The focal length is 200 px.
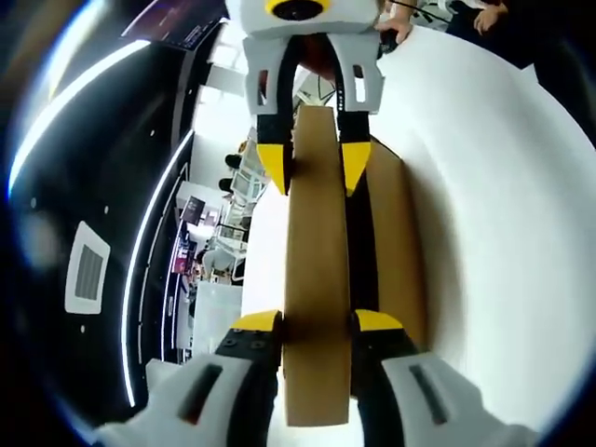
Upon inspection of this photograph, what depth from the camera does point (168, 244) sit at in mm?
4534

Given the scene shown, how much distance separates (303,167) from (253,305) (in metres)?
0.667

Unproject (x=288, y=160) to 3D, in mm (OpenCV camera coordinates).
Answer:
(-19, -53, 153)

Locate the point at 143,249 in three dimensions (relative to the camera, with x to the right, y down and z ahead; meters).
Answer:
(-3.740, 0.510, 3.167)

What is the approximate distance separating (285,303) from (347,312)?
4.0cm

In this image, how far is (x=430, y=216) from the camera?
7.96 inches

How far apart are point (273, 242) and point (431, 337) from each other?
569 millimetres

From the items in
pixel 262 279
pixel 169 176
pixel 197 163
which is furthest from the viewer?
pixel 197 163

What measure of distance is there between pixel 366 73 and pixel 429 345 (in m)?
0.255

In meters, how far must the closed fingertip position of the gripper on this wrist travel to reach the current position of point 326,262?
0.030

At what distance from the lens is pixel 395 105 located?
29.0cm

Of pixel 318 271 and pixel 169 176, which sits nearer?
pixel 318 271

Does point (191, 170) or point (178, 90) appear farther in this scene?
point (191, 170)

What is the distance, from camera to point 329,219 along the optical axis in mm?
141

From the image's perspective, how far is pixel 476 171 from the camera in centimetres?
15.3

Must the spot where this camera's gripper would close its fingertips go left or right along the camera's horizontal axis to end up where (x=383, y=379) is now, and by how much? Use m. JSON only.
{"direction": "right", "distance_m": 0.027}

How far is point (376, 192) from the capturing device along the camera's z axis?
188mm

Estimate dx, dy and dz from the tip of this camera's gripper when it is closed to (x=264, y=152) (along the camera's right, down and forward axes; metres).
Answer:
(-0.033, -0.107, 0.015)

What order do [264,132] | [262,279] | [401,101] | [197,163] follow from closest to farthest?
1. [264,132]
2. [401,101]
3. [262,279]
4. [197,163]

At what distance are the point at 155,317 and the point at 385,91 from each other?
20.190ft

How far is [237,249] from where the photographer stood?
2.506 metres

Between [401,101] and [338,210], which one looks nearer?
[338,210]

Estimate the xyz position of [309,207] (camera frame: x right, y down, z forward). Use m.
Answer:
(-0.001, -0.014, 0.145)

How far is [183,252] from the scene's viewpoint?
9.568ft

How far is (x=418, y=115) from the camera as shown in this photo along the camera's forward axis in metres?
0.239

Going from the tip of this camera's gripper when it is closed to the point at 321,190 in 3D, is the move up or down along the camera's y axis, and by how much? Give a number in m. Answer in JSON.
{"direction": "up", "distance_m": 0.078}

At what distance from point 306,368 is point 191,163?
257.69 inches
